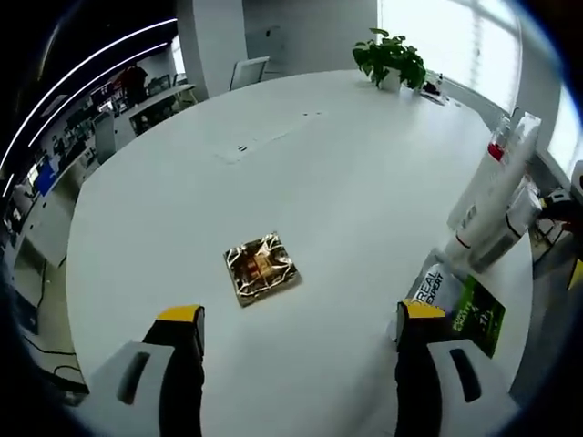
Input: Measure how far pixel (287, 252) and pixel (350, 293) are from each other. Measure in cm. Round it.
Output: 8 centimeters
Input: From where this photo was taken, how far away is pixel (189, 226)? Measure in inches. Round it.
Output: 9 inches
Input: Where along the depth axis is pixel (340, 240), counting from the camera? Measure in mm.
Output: 203 millimeters
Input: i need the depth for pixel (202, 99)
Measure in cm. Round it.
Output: 210 centimeters
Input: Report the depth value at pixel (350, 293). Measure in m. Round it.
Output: 0.16 meters
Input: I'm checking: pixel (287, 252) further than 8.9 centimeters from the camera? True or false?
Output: true
